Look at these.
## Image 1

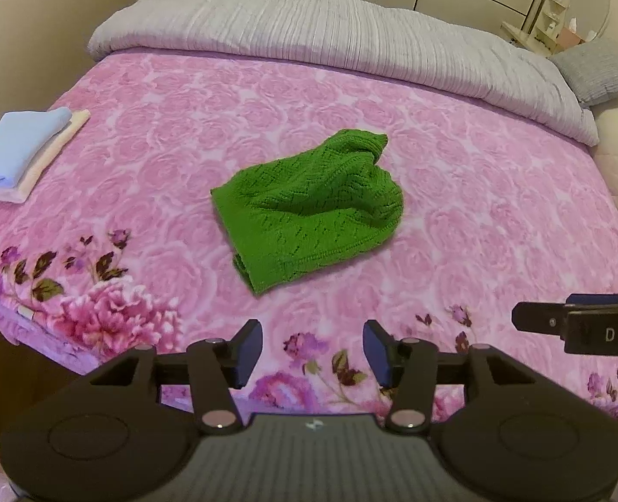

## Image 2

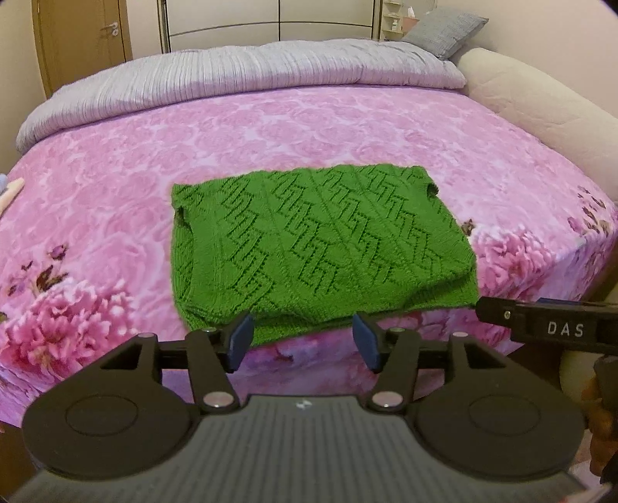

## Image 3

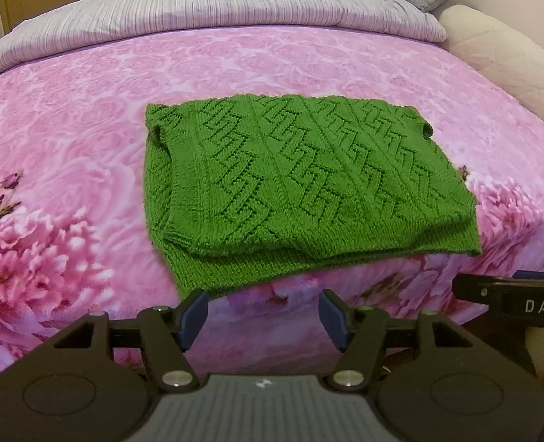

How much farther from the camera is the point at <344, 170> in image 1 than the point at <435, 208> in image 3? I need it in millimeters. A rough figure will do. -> 234mm.
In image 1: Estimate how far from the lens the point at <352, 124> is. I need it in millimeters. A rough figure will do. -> 738mm.
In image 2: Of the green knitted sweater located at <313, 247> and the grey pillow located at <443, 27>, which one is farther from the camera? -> The grey pillow.
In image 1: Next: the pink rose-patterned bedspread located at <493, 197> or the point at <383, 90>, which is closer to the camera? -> The pink rose-patterned bedspread located at <493, 197>.
